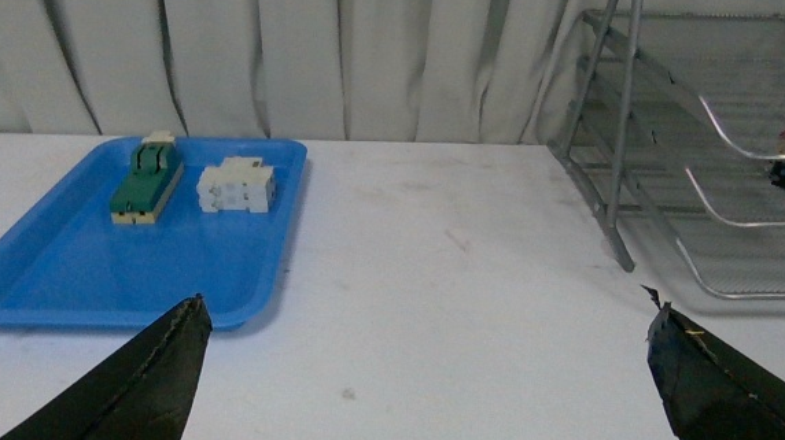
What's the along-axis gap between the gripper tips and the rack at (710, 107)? about 30.9 centimetres
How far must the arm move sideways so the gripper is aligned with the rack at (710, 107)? 24.7 centimetres to the right
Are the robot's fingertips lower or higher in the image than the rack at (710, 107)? lower
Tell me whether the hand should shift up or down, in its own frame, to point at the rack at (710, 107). down
